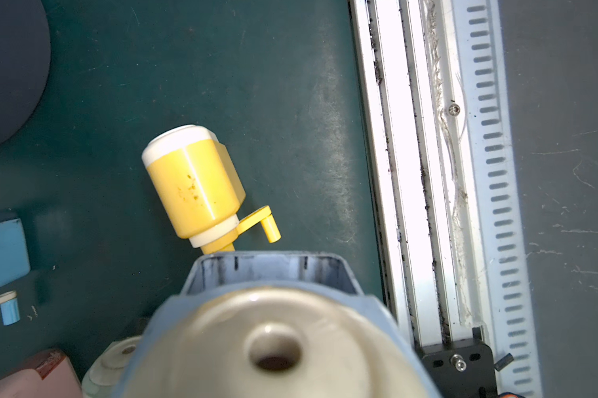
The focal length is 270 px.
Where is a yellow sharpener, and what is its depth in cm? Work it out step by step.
Pixel: (187, 160)
Opposite edges: (179, 127), (232, 242)
Apparent size = sqrt((232 - 179)^2 + (242 - 127)^2) = 127 px
Physical size: about 7.8 cm
Depth = focal length * physical size / apparent size = 270 * 7.8 / 127 = 16.6 cm
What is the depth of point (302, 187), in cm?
24.9
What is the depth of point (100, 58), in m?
0.242
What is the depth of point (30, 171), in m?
0.244
